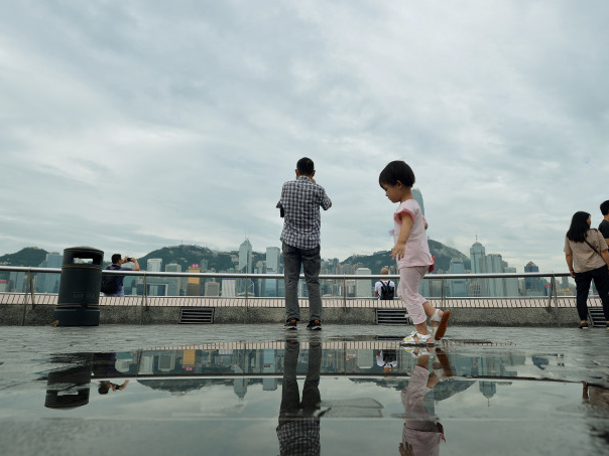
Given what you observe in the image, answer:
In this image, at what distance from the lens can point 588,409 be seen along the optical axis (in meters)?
1.10

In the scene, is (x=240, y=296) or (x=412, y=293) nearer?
(x=412, y=293)

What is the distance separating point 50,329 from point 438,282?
728cm

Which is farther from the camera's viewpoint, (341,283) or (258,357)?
(341,283)

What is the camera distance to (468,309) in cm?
873

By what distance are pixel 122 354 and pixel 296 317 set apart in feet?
10.2

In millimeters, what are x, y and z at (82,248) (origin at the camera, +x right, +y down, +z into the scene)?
(-3544, 324, 6781)

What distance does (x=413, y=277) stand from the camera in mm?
3894

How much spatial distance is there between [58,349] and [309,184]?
356cm

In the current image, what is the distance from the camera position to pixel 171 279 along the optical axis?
32.5ft

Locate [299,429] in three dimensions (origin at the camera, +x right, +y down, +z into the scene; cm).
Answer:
(-1, 46, 96)

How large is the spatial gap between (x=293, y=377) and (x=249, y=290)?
7.73 metres

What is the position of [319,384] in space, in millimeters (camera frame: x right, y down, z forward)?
(55, 581, 1554)

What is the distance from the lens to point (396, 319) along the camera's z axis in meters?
8.79

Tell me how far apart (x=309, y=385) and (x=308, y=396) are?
20 centimetres

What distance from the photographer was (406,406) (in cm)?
116

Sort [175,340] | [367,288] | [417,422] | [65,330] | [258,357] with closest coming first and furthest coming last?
[417,422] < [258,357] < [175,340] < [65,330] < [367,288]

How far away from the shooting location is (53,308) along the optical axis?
8.28m

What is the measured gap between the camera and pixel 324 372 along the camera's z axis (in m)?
1.81

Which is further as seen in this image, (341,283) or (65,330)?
(341,283)

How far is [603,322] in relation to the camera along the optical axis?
26.8 feet

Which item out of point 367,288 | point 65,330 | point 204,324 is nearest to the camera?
point 65,330

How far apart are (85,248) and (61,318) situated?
1.13 metres
